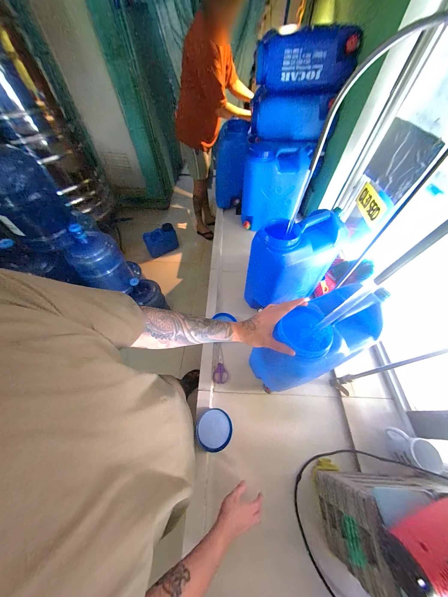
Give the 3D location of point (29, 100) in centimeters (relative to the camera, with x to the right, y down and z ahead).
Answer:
(-119.2, -121.1, 116.9)

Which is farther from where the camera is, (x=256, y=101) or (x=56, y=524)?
(x=256, y=101)

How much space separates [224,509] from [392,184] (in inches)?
48.73

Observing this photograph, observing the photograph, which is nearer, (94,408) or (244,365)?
(94,408)

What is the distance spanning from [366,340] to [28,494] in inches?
24.09

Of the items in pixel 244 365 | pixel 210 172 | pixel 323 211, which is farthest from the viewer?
pixel 210 172

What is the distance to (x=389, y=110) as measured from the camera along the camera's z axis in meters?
0.768

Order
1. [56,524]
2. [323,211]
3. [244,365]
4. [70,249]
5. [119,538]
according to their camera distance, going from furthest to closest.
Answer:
[70,249]
[244,365]
[323,211]
[119,538]
[56,524]

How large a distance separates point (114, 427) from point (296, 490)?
67.1cm

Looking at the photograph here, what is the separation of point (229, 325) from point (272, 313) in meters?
0.101

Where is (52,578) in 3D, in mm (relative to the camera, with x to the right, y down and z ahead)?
(-111, 181, 124)

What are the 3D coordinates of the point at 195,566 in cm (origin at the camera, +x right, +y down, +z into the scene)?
(-5.1, 49.1, 34.9)

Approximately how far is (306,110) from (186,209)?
165.8 cm

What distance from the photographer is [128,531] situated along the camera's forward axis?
179 millimetres

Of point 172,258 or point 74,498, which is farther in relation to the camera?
point 172,258

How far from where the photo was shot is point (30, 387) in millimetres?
159

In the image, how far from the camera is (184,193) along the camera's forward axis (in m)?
2.413

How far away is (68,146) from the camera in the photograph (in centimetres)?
133.1

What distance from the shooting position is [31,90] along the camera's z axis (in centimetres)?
114.8

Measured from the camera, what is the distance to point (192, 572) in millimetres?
342

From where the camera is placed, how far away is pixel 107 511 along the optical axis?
0.565 ft

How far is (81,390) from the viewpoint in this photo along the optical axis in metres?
0.193

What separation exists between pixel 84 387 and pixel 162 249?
6.584 ft
